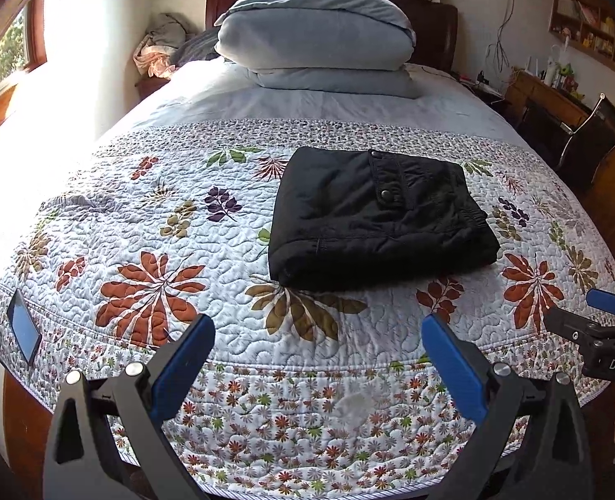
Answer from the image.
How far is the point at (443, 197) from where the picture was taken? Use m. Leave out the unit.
0.340

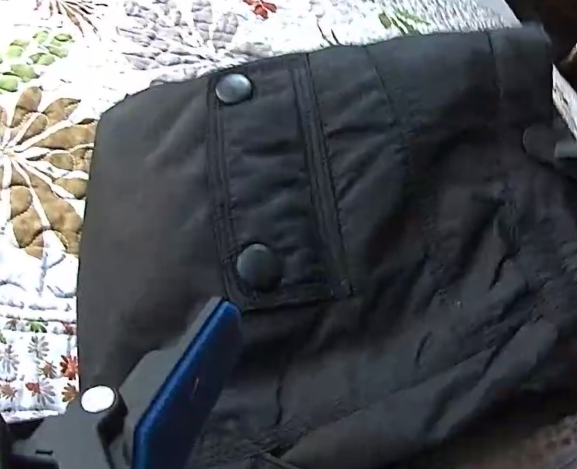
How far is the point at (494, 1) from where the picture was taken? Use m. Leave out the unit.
0.922

